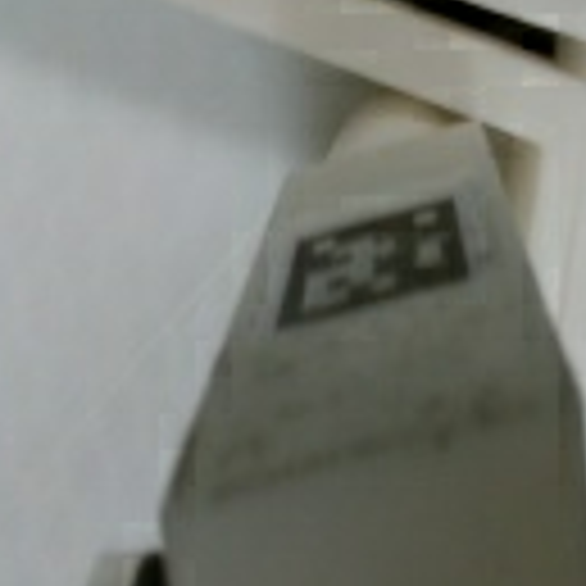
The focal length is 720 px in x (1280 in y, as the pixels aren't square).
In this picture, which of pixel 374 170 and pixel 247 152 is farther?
pixel 247 152

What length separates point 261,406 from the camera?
6.4 centimetres

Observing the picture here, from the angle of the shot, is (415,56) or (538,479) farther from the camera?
(415,56)

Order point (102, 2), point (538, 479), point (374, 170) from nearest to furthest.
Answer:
point (538, 479) → point (374, 170) → point (102, 2)

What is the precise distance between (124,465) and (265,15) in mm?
68

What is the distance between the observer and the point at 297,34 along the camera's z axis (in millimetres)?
110

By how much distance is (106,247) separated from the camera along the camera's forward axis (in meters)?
0.146

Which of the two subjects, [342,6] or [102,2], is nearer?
[342,6]

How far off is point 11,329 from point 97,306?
18mm

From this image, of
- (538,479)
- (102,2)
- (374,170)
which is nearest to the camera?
(538,479)

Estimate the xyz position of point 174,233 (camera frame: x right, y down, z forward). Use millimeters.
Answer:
(-23, -7, 144)

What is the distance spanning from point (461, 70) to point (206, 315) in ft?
0.201

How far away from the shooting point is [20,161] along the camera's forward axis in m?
0.146

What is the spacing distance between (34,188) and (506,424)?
0.373ft

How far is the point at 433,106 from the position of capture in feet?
0.387

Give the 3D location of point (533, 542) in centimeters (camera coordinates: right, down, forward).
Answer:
(1.9, 1.1, 5.6)

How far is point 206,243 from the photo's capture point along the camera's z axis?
0.143m

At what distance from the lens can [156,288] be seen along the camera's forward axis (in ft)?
0.480

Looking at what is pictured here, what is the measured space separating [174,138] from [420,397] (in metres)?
0.090

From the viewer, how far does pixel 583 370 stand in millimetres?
112

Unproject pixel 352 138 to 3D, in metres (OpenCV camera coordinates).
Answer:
(0.010, -0.015, 0.126)

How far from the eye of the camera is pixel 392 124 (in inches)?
4.74
